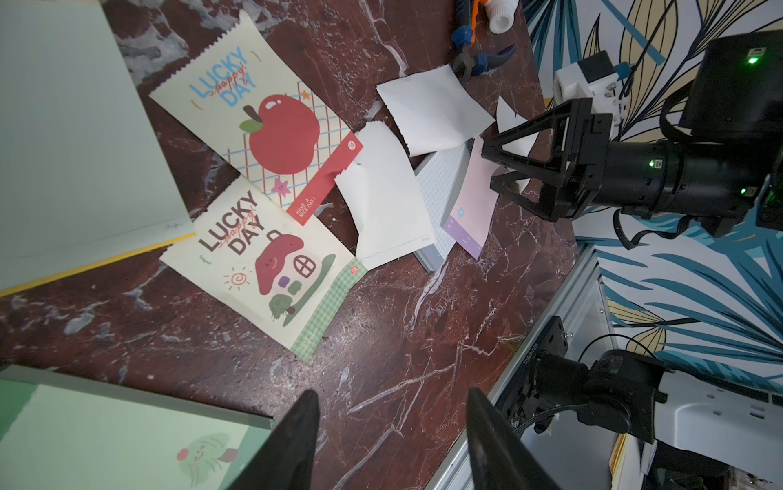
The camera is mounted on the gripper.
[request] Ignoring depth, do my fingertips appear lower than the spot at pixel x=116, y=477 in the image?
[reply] No.
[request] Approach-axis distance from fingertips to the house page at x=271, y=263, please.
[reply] 4.9 in.
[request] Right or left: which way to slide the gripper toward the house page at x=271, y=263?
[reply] Left.
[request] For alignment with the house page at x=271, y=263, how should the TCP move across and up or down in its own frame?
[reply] Left by 3.7 in / down by 0.9 in.
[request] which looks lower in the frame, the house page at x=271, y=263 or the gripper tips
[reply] The gripper tips.
